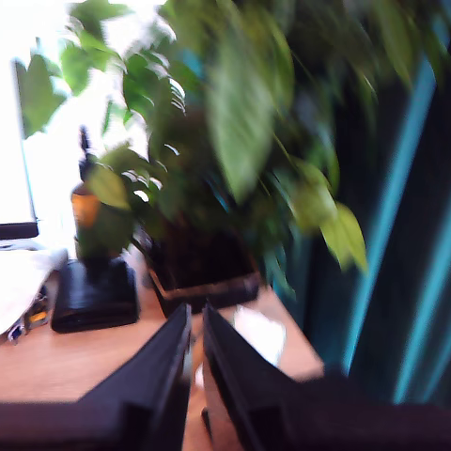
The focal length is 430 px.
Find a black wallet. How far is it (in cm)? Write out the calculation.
Location: (96, 298)
Opposite edges: (56, 297), (135, 289)
Size in the image = √((135 - 56)² + (297 - 289)²) = 79 px
Physical size ≈ 9.0 cm
Depth = focal length · physical size / size in the image = 430 · 9.0 / 79 = 49.0 cm
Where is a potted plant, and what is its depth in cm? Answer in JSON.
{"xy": [236, 98], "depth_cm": 21.7}
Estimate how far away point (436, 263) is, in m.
0.67
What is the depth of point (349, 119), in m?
0.57
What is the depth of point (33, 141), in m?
0.41
